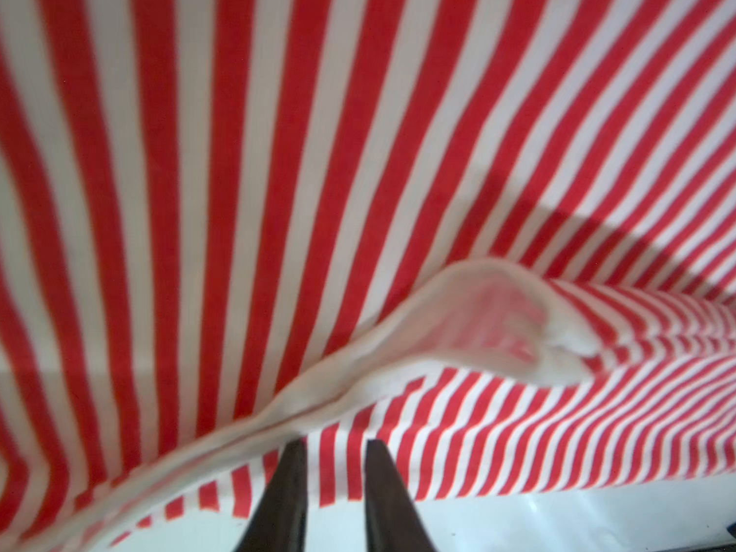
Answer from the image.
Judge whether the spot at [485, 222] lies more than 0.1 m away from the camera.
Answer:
no
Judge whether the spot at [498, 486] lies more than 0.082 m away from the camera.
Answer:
yes
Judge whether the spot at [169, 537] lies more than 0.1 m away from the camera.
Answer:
yes
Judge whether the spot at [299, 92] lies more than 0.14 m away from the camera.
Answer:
no
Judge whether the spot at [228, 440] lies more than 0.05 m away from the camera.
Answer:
yes
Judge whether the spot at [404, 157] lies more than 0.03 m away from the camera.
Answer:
yes
